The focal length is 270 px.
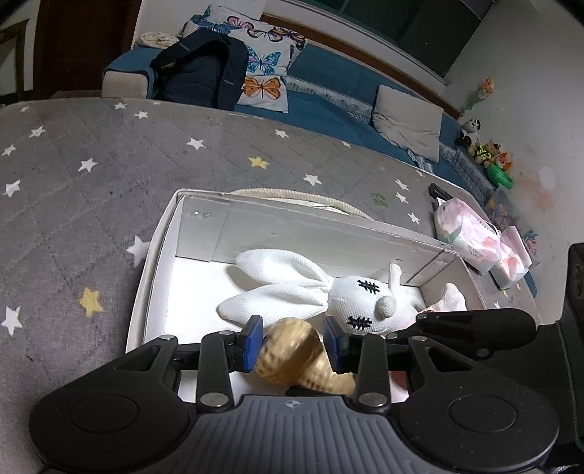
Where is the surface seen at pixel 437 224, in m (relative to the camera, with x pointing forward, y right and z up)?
(0.407, 0.239, 0.054)

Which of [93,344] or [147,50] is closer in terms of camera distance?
[93,344]

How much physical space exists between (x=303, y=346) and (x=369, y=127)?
1.817m

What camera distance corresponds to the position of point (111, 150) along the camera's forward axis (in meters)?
0.248

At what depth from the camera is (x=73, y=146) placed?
22.7 centimetres

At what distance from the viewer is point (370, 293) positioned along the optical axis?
0.193m

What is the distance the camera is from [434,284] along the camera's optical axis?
284mm

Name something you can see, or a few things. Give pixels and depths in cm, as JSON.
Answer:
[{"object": "tan peanut-shaped toy", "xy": [292, 350], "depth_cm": 15.4}, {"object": "white box", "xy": [161, 233], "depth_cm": 13.5}, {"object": "backpack", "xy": [204, 73], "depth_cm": 86.6}, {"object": "grey star-patterned bed cover", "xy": [73, 175], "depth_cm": 20.7}, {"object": "pink-white packet", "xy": [467, 237], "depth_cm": 36.9}, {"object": "white plush rabbit", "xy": [350, 299], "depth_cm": 19.1}]

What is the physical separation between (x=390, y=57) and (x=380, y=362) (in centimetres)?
272.7

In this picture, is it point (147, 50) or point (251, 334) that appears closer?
point (251, 334)

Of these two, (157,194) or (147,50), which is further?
(147,50)

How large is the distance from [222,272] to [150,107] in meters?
0.313

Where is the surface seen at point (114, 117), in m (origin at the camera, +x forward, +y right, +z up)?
(0.285, -0.256, 0.198)

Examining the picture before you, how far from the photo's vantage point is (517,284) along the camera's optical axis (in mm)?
470

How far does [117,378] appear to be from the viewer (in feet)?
0.198

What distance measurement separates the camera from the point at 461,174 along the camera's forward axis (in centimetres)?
190.1

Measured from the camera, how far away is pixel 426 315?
173mm

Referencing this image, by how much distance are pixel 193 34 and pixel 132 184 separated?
0.887 m
